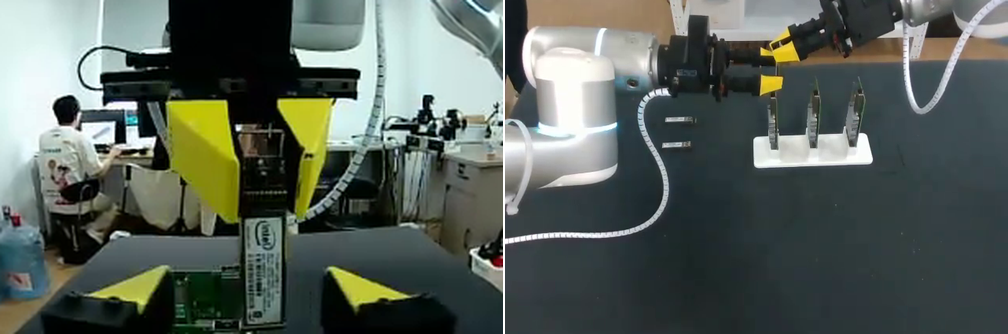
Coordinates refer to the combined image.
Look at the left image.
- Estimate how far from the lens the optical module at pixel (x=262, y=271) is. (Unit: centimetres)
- around 9.7 centimetres
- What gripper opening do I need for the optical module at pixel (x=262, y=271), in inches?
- around 0.5 inches
